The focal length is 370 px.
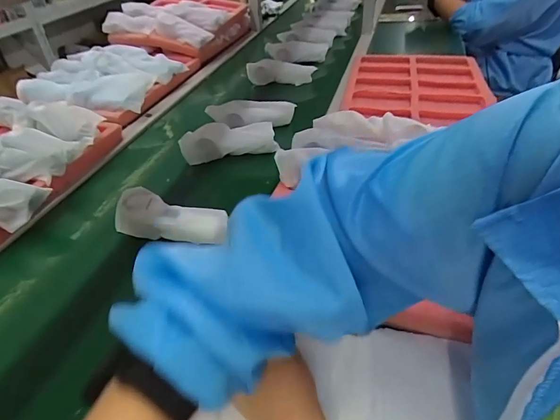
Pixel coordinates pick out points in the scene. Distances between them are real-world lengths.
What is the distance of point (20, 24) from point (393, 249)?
8.222ft

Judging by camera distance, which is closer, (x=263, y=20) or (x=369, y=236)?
(x=369, y=236)

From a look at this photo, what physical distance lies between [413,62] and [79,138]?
85.9cm

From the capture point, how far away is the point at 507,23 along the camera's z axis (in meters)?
1.22

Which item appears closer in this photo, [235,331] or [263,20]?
[235,331]

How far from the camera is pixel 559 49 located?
133.4 centimetres

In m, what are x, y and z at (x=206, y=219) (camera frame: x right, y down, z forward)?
(-0.110, 0.014, 0.551)

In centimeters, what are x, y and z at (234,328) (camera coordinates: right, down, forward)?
(-3.1, 8.1, 25.1)

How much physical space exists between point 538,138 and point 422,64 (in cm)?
91.6

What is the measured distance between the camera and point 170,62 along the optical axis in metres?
0.98

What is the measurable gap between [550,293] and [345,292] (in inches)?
4.48

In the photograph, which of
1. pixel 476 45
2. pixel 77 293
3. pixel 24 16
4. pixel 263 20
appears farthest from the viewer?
pixel 24 16

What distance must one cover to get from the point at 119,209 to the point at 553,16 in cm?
147.5

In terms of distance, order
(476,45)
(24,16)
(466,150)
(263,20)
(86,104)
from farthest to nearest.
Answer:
1. (24,16)
2. (263,20)
3. (476,45)
4. (86,104)
5. (466,150)

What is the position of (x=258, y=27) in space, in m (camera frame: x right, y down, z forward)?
(-0.089, -0.762, 1.533)

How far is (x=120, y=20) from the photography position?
1.11 m

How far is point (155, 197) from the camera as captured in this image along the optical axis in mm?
565

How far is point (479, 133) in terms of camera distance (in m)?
0.23

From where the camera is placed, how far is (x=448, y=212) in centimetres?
24.0

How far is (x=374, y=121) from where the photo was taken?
710 mm

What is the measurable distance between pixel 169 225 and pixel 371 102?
569 millimetres

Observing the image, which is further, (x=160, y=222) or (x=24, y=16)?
(x=24, y=16)

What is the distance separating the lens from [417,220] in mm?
248
